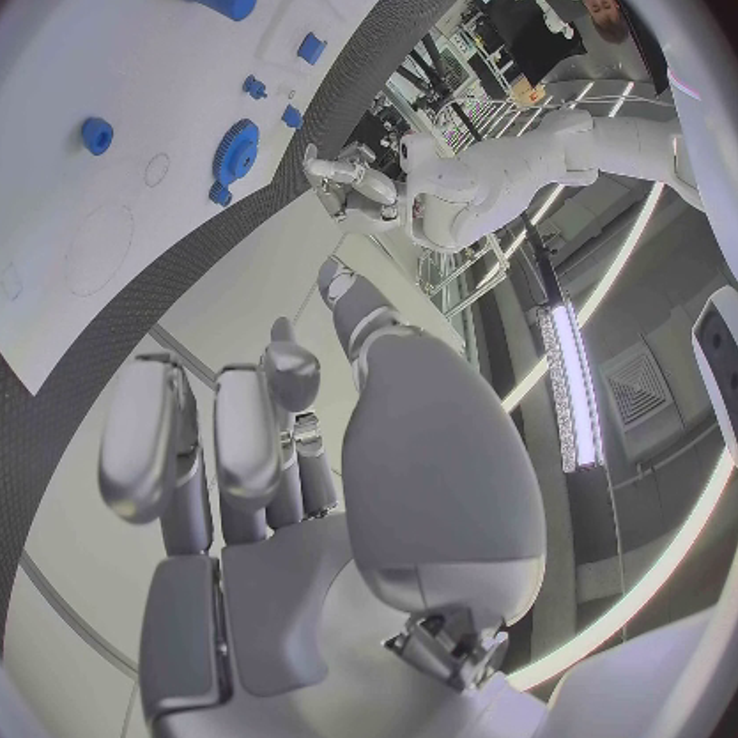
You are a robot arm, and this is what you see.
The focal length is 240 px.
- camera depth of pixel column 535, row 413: 215.8 cm
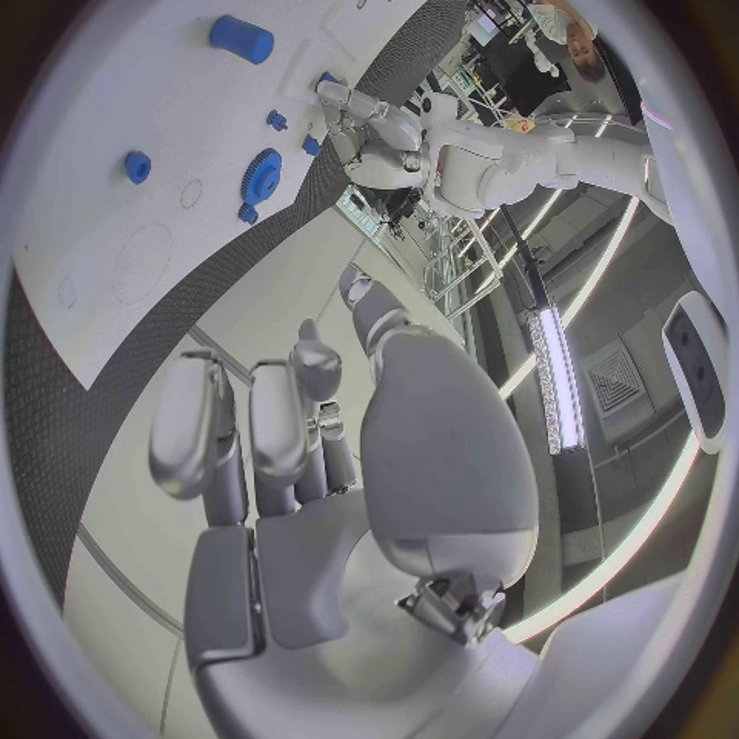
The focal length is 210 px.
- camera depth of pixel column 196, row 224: 15.0 cm
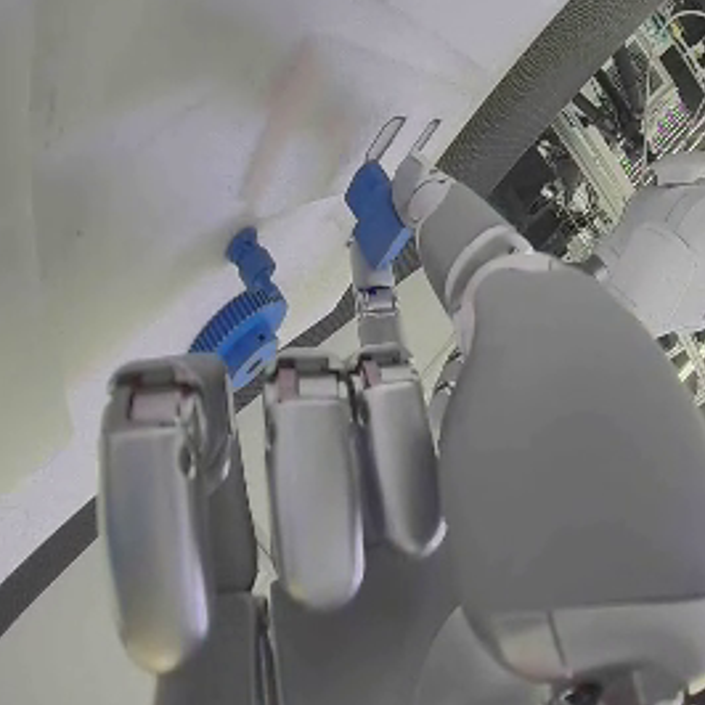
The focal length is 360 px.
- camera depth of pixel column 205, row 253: 12.7 cm
